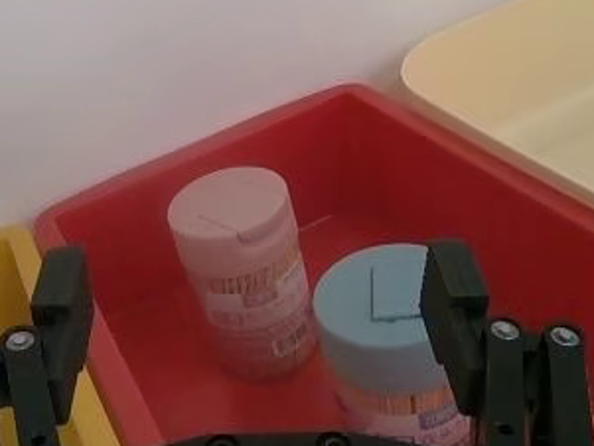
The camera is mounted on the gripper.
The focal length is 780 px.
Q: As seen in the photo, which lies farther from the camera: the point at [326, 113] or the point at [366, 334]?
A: the point at [326, 113]
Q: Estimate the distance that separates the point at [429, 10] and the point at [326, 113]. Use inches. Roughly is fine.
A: approximately 3 inches
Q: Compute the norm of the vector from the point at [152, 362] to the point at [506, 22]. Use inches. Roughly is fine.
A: approximately 11 inches
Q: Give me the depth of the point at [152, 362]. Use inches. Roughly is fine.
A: approximately 14 inches
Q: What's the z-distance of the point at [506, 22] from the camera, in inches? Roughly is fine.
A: approximately 17 inches
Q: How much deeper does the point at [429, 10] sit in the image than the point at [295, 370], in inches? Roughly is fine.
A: approximately 4 inches
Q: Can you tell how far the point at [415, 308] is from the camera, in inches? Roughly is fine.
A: approximately 9 inches
